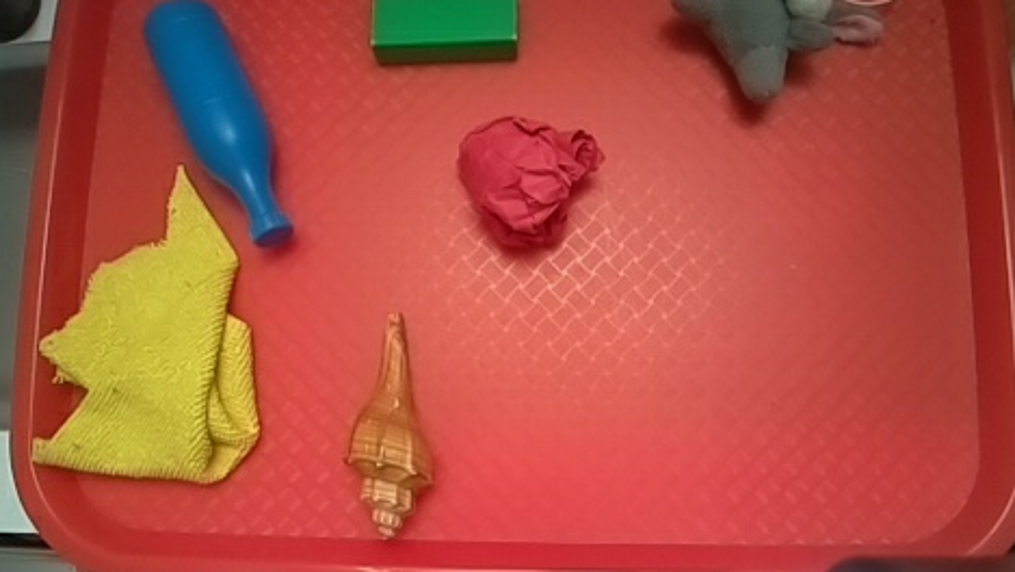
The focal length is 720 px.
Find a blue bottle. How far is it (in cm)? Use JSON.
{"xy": [215, 113], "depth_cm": 29.3}
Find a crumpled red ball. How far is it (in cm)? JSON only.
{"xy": [529, 174], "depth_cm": 27.2}
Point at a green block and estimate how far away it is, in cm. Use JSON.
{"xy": [446, 22], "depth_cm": 30.7}
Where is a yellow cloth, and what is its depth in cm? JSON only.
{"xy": [154, 360], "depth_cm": 29.6}
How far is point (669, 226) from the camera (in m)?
0.307
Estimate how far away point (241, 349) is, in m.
0.299
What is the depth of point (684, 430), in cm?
29.9
